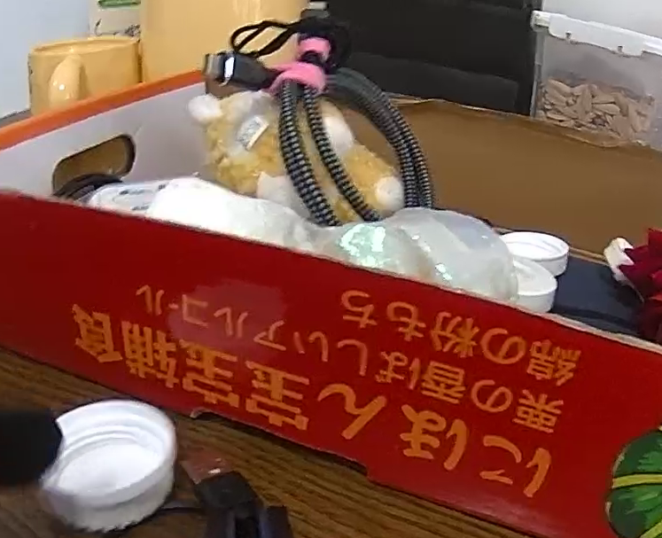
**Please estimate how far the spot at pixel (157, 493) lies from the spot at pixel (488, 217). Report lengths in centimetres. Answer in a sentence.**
distance from the spot at pixel (157, 493) to the spot at pixel (488, 217) is roughly 26.9 centimetres

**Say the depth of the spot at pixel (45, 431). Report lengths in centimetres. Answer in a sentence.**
The spot at pixel (45, 431) appears at a camera distance of 13.2 centimetres.

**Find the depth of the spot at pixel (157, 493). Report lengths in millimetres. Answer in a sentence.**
The camera is separated from the spot at pixel (157, 493) by 166 millimetres.

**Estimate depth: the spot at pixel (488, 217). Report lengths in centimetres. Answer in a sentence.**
From where the picture was taken, the spot at pixel (488, 217) is about 37.8 centimetres away.

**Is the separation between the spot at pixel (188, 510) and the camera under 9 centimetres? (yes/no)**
No

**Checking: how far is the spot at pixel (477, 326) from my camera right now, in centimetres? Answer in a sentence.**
The spot at pixel (477, 326) appears at a camera distance of 15.2 centimetres.

